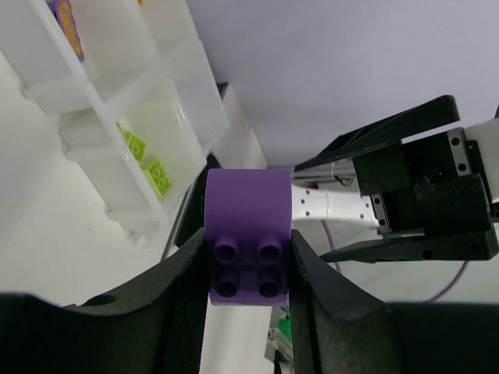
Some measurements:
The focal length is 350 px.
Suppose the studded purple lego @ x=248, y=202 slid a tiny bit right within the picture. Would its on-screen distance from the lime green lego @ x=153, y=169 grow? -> yes
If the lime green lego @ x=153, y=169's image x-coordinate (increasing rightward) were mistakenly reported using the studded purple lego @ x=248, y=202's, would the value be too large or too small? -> too large
